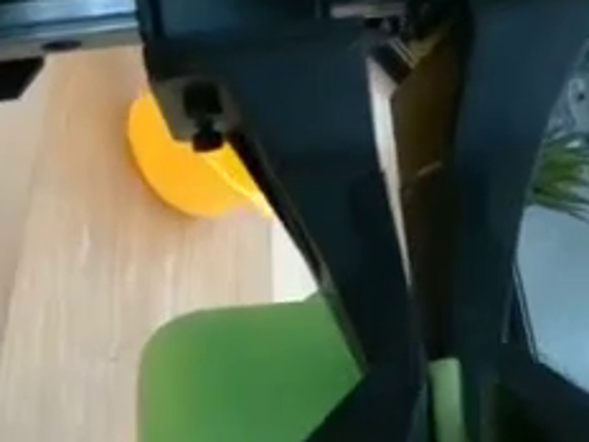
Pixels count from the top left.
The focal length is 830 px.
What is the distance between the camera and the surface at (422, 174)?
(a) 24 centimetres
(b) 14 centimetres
(b) 14 centimetres

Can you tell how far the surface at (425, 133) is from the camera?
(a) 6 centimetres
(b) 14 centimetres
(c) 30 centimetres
(b) 14 centimetres

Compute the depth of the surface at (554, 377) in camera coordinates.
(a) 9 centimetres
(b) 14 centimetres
(a) 9 centimetres

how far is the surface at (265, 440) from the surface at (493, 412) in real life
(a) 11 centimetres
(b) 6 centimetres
(b) 6 centimetres

